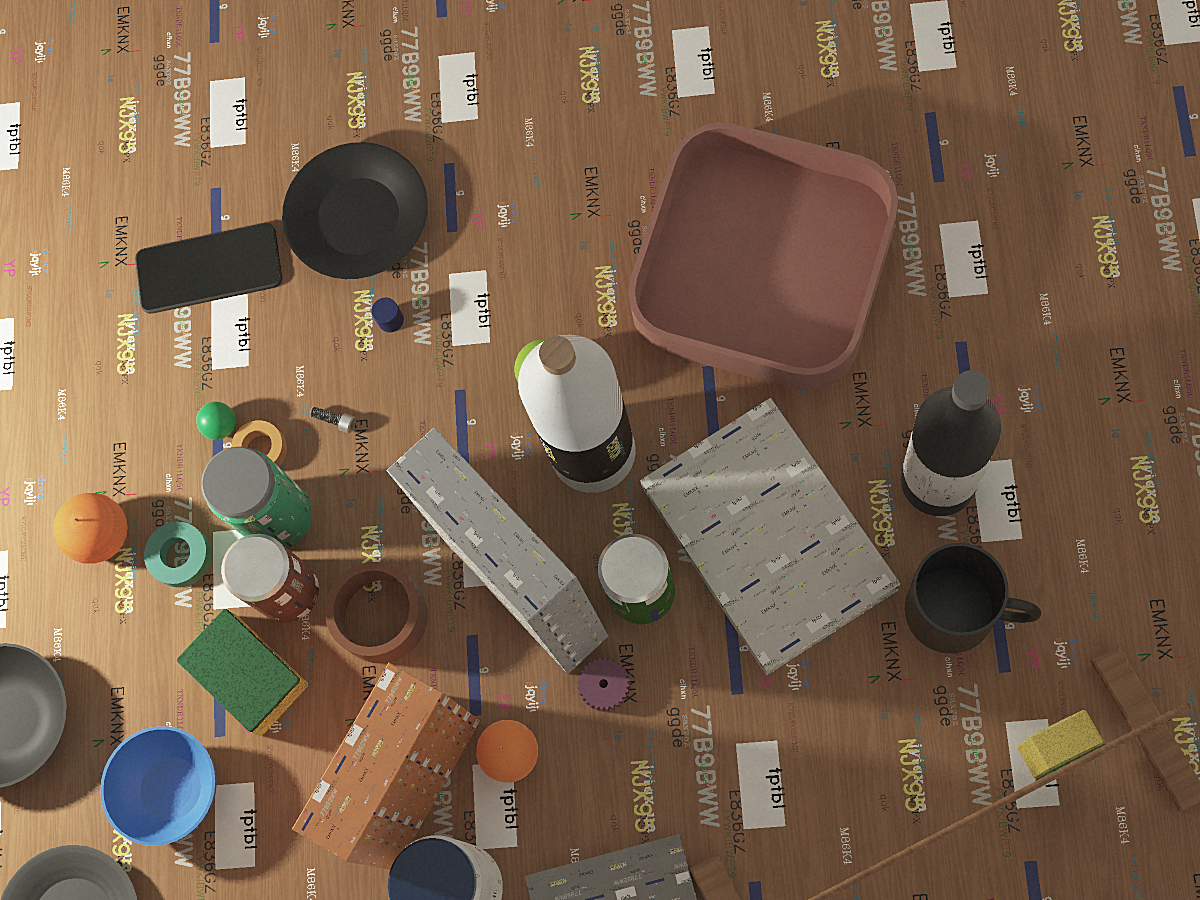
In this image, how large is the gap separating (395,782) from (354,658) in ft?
0.83

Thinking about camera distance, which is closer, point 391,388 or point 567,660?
point 567,660

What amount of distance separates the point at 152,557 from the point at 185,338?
24.4 cm

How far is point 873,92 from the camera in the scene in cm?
185.7

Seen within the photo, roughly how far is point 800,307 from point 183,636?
716mm

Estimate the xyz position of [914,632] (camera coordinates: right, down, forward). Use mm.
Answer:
(305, 177, 1685)

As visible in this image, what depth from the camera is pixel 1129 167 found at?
5.925ft

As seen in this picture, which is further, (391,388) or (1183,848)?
(391,388)

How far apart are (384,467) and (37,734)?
438 mm

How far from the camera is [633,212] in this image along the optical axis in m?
1.85

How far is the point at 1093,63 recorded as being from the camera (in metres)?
1.84

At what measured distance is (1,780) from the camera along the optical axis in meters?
1.72

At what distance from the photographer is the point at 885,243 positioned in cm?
175.5

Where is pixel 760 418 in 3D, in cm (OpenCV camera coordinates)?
(16.1, -3.2, 173.8)

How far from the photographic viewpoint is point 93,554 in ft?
5.74

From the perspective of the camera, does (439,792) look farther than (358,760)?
Yes

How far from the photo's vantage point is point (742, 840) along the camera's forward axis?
1659 millimetres
